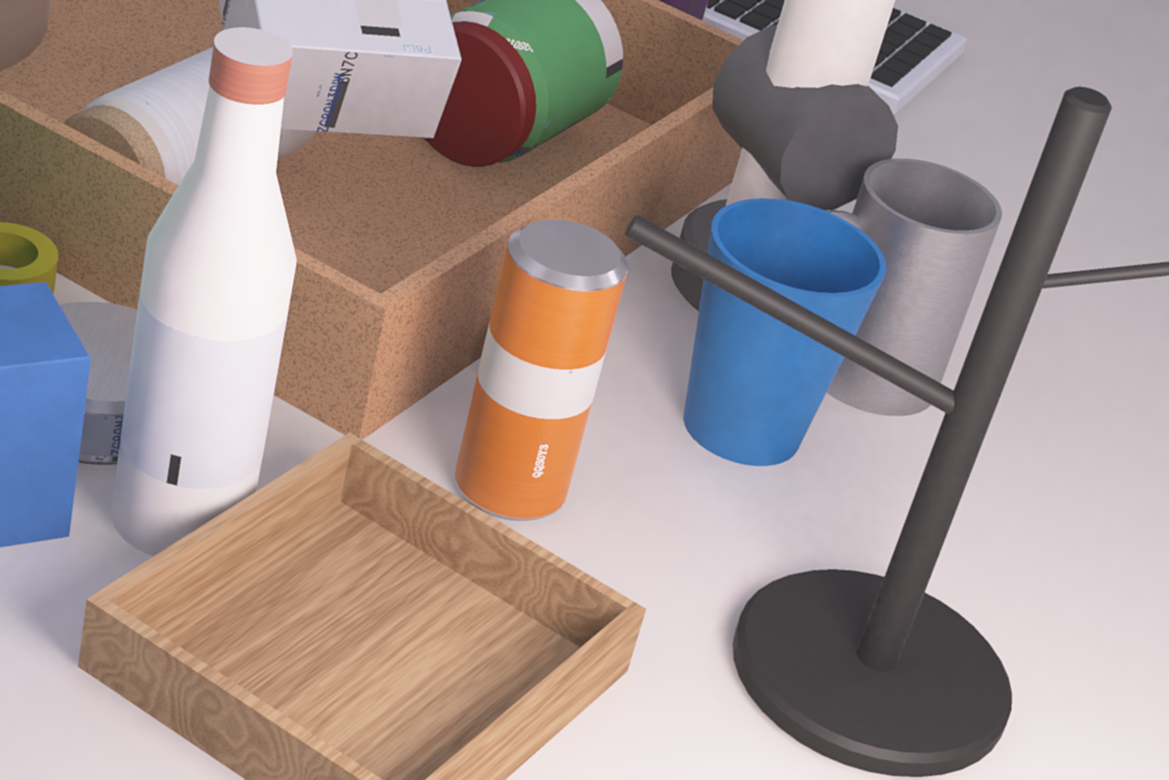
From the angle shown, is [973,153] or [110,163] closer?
[110,163]

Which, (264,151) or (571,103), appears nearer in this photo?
(264,151)

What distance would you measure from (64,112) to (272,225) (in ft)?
1.293

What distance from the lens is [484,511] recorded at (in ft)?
3.517

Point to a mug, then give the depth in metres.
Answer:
(917,273), 1.168 metres

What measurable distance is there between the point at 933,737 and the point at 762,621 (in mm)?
91

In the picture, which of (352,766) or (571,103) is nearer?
(352,766)

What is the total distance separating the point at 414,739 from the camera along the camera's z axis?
0.940m

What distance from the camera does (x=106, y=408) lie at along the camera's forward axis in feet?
3.359

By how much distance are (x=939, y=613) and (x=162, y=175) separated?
1.425 ft

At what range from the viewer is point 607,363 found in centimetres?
120.0

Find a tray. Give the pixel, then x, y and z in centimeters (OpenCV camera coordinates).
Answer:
(360,631), at (-9.4, 10.1, 98.6)

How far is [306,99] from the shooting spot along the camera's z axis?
1.201m

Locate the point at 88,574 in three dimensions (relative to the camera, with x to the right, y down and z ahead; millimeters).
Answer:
(-207, 77, 983)

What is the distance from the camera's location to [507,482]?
1059 millimetres

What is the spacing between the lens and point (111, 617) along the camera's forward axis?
0.913 meters

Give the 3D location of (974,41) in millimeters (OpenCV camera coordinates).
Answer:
(269, -241, 1632)

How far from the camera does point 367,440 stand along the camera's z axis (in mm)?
1101

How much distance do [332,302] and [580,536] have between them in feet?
0.508
